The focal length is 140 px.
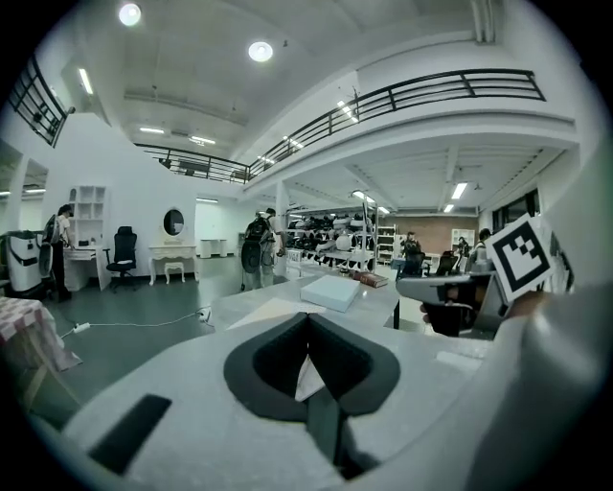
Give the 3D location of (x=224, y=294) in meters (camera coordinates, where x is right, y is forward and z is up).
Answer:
(-1.414, 2.237, -0.928)

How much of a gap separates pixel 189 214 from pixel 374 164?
4271mm

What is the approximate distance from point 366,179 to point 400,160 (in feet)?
3.520

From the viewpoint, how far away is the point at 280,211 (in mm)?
3386

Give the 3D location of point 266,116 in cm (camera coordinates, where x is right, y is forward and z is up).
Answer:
(-146.8, 430.8, 466.9)

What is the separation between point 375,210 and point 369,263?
100.1cm

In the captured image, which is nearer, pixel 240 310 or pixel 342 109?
pixel 240 310

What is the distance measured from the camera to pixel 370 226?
85.29 inches

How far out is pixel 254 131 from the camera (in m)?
4.906

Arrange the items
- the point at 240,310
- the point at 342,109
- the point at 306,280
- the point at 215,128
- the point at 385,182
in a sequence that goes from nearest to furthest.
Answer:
1. the point at 240,310
2. the point at 306,280
3. the point at 342,109
4. the point at 385,182
5. the point at 215,128

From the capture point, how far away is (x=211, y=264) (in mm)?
4120

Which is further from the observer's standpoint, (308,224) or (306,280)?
(308,224)

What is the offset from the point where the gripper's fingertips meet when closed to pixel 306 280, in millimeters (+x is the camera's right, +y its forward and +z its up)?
(-9, 956, -240)

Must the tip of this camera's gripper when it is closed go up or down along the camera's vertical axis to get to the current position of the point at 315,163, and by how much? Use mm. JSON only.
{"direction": "up", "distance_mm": 1555}

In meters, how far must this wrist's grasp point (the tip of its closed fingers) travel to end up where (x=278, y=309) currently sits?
0.483

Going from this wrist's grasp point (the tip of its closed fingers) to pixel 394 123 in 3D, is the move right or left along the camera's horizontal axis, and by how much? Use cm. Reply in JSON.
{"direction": "right", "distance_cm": 119.2}

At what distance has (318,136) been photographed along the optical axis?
3.020 meters

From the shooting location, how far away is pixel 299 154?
9.065 feet

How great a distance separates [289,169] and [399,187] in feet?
10.726

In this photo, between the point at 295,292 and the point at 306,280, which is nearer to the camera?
the point at 295,292

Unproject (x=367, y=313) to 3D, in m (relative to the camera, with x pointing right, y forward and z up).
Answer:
(0.283, 0.601, -0.332)

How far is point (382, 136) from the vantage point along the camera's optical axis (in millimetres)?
1664

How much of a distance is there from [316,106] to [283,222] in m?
4.004

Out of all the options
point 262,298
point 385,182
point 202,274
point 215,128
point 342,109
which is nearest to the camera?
point 262,298

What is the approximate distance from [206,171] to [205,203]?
1312 millimetres

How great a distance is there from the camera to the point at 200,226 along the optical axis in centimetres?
483.2

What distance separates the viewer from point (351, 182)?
3891mm
